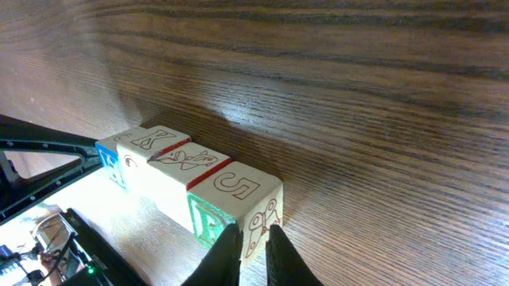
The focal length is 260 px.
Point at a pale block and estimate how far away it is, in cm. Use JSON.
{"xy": [177, 170], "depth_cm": 11.7}
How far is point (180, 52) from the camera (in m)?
0.124
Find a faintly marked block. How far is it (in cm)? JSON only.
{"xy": [237, 195], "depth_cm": 10.2}
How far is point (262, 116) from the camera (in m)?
0.107
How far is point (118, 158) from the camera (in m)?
0.144
